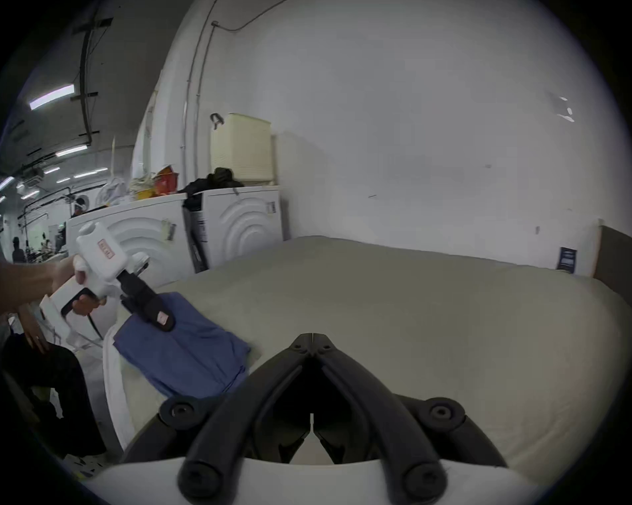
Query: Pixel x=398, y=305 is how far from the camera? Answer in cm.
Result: 42.6 centimeters
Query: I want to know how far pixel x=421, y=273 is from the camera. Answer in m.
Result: 0.595 meters
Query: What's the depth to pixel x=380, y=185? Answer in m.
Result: 0.965 meters
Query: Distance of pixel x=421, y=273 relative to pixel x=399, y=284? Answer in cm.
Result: 14.1 centimeters
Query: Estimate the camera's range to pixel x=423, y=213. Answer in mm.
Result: 873 millimeters
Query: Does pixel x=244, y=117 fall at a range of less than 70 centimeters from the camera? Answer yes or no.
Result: no
